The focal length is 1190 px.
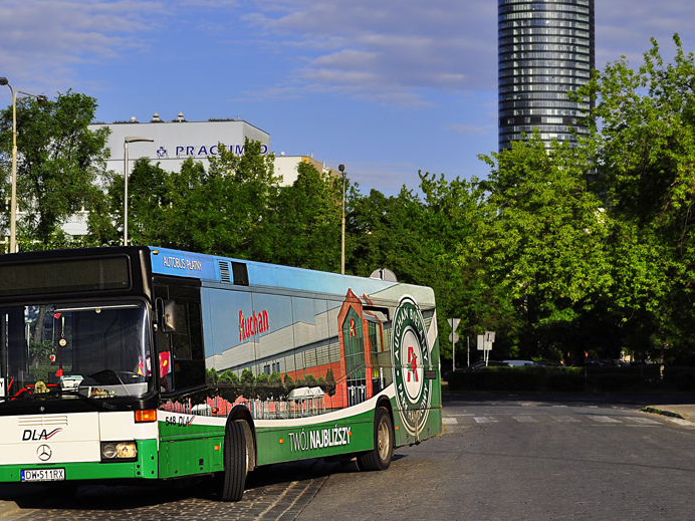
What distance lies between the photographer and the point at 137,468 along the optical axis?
11312mm

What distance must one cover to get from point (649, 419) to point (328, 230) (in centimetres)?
3207

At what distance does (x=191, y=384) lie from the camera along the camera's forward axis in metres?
12.1

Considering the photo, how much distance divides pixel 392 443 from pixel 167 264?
21.2 feet

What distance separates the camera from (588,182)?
4056cm

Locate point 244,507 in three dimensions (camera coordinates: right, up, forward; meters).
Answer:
(-1.08, -2.59, 12.49)

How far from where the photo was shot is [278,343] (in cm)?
1423

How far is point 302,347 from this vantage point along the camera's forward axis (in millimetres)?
14896

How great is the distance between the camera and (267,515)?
11.8 metres

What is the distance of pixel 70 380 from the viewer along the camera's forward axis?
37.8 ft

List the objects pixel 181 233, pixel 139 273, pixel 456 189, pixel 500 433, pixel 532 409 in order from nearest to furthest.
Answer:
1. pixel 139 273
2. pixel 500 433
3. pixel 532 409
4. pixel 456 189
5. pixel 181 233

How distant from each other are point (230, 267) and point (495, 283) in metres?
28.7

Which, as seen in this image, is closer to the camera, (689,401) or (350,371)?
(350,371)

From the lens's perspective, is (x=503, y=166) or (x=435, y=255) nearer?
(x=503, y=166)

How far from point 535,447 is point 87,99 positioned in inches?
2108

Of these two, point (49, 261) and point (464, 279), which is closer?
point (49, 261)

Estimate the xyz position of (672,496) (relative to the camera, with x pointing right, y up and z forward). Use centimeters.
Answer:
(351, -255, 1295)

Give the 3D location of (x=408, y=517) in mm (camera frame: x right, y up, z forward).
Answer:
(579, -2453, 11395)

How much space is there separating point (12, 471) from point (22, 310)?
158cm

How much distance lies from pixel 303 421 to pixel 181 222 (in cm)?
4350

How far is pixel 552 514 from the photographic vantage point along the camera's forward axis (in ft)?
37.4

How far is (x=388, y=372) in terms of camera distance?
682 inches

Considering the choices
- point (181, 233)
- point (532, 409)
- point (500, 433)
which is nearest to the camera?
point (500, 433)
